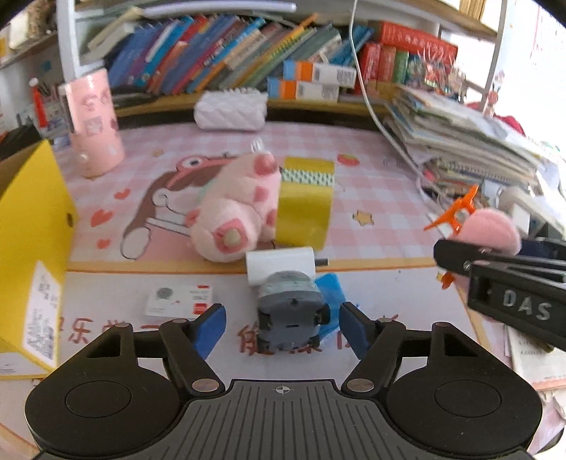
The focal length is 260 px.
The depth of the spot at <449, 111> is two hundred eighty-six millimetres.
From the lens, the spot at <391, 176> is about three hundred sixty-six millimetres away.
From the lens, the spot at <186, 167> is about three hundred forty-six millimetres away.
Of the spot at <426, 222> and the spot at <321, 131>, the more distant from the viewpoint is the spot at <321, 131>.
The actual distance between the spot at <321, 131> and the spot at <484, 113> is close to four hundred four millimetres.
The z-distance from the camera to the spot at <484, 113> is four hundred twenty-one millimetres.
